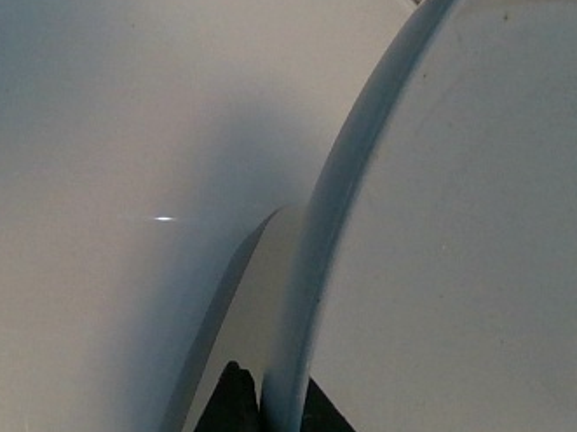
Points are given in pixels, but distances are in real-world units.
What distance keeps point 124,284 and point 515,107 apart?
1.042 ft

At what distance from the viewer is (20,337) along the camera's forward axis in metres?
0.368

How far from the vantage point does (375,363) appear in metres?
0.123

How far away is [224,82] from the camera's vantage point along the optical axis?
47.7cm

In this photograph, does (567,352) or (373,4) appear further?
(373,4)

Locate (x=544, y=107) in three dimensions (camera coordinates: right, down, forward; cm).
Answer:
(5.0, -2.1, 14.4)

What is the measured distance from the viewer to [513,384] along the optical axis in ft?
0.486

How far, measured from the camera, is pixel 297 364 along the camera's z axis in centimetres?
8.4

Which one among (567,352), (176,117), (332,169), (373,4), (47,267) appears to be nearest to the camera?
(332,169)

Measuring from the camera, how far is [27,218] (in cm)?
37.4

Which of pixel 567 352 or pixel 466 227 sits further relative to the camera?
pixel 567 352

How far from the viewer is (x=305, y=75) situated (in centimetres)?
53.2

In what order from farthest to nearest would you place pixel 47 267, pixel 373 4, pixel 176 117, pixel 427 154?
1. pixel 373 4
2. pixel 176 117
3. pixel 47 267
4. pixel 427 154

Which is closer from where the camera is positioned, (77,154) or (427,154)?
(427,154)

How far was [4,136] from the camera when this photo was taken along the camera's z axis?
1.202 ft

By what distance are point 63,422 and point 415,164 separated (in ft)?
1.072

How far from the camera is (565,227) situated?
0.501 feet

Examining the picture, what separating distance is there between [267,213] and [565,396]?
13.78 inches

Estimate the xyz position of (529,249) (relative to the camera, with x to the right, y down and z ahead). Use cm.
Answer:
(4.8, 0.7, 14.6)

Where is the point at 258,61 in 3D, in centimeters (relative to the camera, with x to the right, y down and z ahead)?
(-2.2, -10.9, 50.0)

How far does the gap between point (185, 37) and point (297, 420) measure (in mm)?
404

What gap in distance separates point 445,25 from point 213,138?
38.5 centimetres

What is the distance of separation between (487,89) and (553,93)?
2.0 cm
